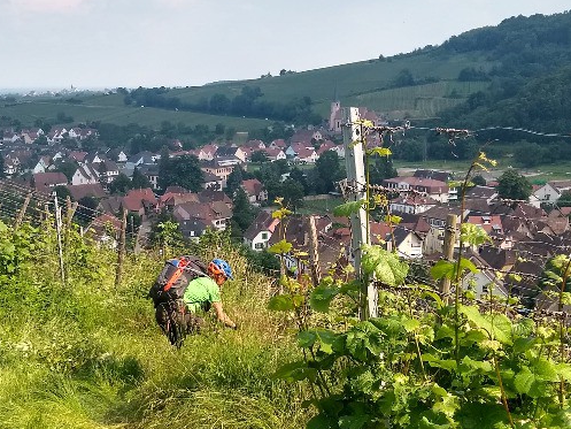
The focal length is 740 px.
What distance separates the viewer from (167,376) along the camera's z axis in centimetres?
604

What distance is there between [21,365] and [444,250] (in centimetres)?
409

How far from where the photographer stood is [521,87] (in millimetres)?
63543

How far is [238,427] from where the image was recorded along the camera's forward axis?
524cm

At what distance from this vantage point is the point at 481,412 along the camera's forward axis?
8.21 ft

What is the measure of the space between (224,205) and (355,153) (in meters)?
28.0

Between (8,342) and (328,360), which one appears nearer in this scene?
(328,360)

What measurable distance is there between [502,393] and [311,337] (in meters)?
0.71

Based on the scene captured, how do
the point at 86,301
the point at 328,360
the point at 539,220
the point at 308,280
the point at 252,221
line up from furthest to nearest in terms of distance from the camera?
the point at 252,221, the point at 86,301, the point at 539,220, the point at 308,280, the point at 328,360

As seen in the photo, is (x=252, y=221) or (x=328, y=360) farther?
(x=252, y=221)

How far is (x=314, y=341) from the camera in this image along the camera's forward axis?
2.79 metres

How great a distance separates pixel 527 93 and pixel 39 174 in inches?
1370

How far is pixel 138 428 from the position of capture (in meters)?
5.61

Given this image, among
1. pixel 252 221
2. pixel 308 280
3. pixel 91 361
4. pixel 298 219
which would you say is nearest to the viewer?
pixel 308 280

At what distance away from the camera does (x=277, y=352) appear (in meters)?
6.05

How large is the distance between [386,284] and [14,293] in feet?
23.5

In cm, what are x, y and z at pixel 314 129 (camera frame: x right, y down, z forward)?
(228, -695, 6229)

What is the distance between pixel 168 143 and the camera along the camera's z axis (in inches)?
3031

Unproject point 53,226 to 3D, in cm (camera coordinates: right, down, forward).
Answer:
(-372, 19, 1164)

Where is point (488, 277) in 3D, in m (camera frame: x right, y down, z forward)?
(1.05, 0.34, 3.95)

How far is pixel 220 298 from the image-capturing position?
26.3 feet

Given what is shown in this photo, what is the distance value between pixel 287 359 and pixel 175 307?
69.8 inches

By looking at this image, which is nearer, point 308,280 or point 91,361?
point 308,280
